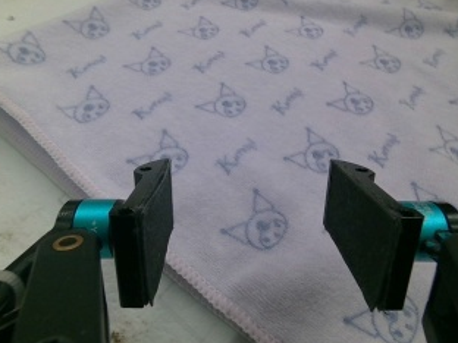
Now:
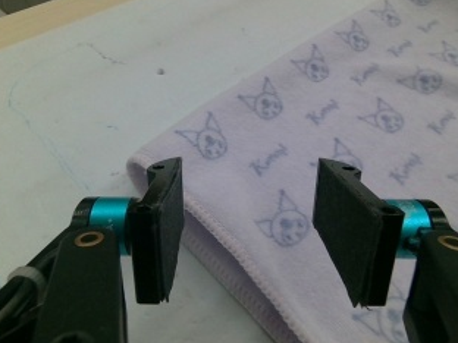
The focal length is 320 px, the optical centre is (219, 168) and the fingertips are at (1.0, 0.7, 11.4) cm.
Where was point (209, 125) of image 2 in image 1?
[26, 39]
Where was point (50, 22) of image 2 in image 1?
out of view
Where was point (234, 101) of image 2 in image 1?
[59, 25]
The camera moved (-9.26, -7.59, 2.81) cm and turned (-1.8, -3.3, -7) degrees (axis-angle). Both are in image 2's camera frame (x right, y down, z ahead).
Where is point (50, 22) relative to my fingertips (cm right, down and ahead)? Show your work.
Match in image 1: out of view, so can't triangulate
Depth by eye ≈ 26.5 cm
Right of the camera ≈ -14.1 cm
Down from the camera ≈ -12.3 cm
Offset = (right, down, depth) - fingertips = (-14.1, -12.3, 26.5) - (1.0, 0.7, 11.4) = (-15.1, -13.0, 15.1) cm
Between the fingers? no
